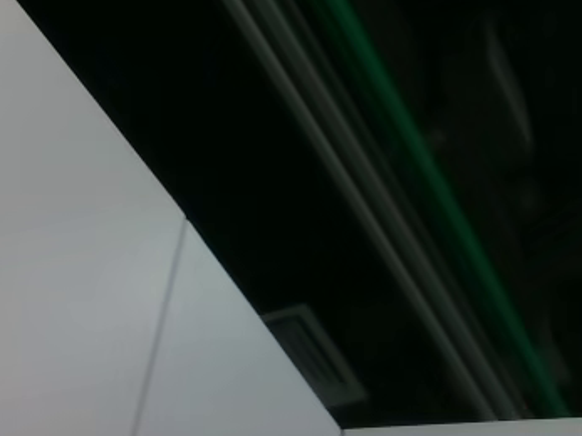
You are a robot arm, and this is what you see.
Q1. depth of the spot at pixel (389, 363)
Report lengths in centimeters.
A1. 320 cm.

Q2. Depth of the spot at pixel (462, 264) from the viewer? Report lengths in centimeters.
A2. 289 cm.

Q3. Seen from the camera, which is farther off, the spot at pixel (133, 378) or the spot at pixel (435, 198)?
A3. The spot at pixel (435, 198).

